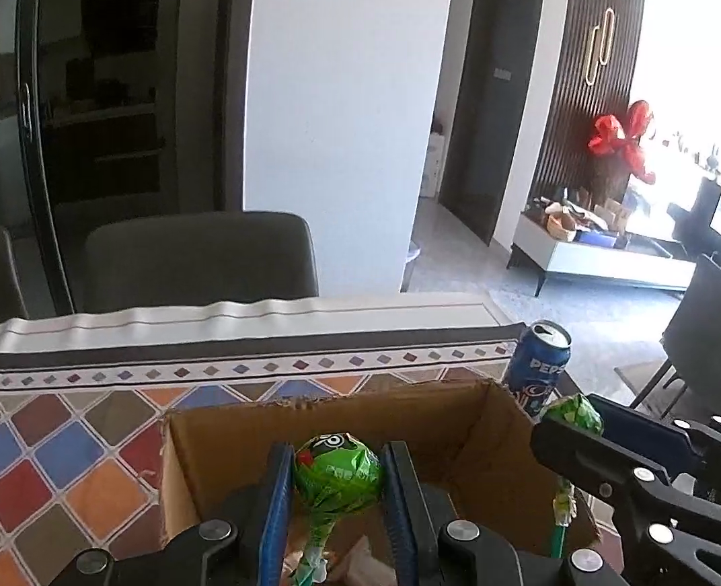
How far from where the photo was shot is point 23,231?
1146 mm

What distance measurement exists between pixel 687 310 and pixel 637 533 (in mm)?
1465

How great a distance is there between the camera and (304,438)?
0.26 metres

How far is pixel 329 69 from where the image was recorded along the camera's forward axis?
3.632 ft

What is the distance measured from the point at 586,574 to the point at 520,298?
7.811ft

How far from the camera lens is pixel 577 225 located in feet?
6.90

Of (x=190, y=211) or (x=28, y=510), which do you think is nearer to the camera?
(x=28, y=510)

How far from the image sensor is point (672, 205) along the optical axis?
8.538ft

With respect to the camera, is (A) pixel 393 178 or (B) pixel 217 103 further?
(A) pixel 393 178

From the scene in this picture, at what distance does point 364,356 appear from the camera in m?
0.53

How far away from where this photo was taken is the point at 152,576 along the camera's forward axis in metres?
0.06

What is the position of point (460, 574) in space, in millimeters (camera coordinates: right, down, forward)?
(20, 52, 63)

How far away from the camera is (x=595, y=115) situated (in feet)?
6.99

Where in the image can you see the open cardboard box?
[181, 490]

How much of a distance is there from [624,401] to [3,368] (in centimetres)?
214.0

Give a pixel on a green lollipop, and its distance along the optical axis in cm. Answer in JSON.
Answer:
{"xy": [337, 473], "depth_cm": 9.7}

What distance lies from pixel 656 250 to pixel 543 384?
113.69 inches

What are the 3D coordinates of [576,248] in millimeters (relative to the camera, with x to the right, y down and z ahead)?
(1244, -288, 2153)

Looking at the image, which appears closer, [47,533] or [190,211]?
[47,533]

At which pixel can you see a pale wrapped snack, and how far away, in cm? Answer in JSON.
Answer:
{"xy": [370, 580], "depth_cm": 24.9}
